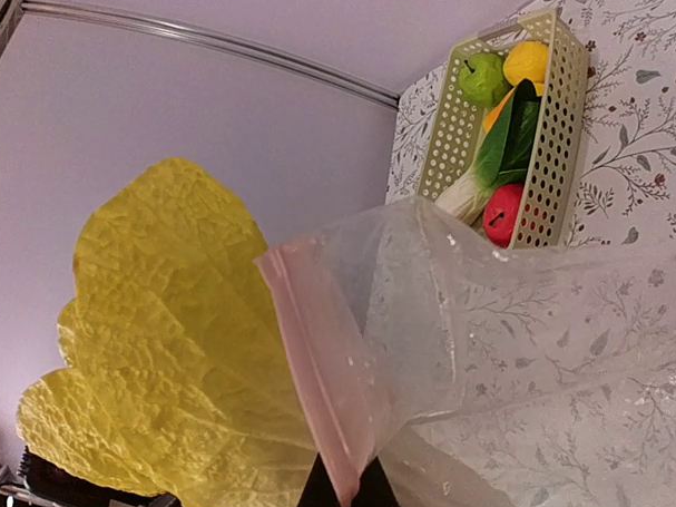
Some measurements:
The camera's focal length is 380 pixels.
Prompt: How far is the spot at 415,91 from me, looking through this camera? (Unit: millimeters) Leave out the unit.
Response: 755

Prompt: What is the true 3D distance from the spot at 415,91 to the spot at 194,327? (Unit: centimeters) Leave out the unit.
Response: 77.6

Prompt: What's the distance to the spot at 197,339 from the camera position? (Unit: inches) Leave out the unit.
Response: 4.0

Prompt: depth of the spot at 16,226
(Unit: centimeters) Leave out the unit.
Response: 55.3

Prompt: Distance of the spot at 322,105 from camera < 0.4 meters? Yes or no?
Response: No

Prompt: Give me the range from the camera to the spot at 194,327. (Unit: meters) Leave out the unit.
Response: 0.104

